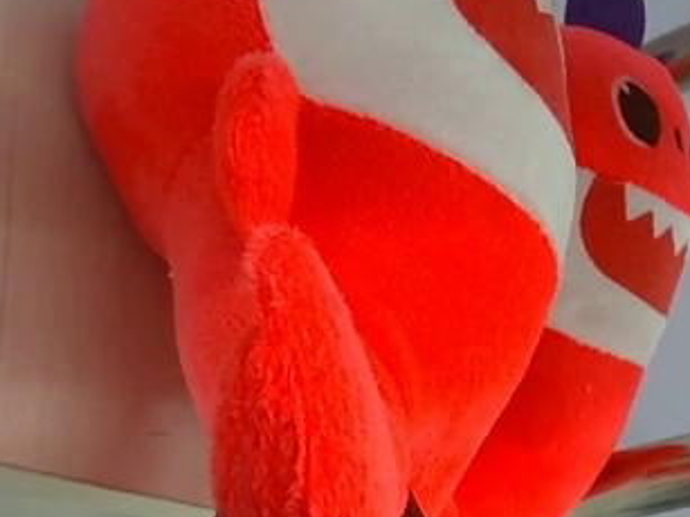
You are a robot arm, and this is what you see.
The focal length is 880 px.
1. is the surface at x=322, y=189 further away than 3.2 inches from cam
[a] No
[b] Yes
[b]
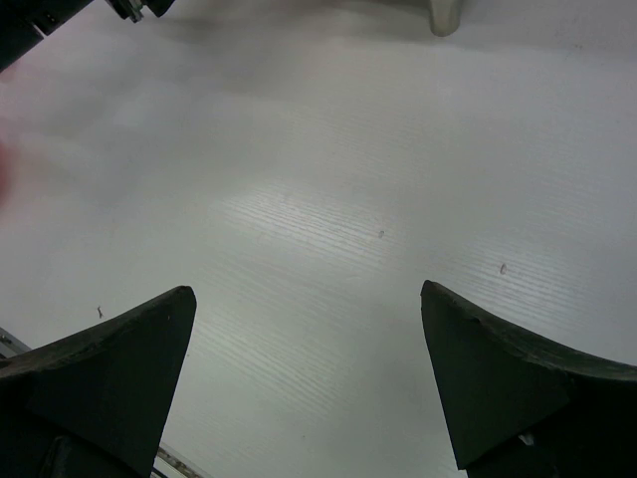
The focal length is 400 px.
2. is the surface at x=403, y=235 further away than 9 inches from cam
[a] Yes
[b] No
[a]
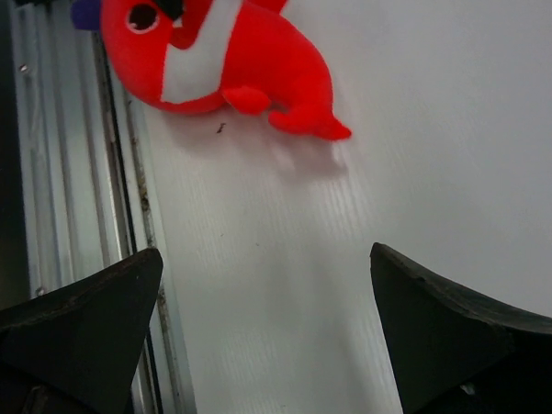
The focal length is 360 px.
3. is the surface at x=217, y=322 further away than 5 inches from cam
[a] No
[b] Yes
[b]
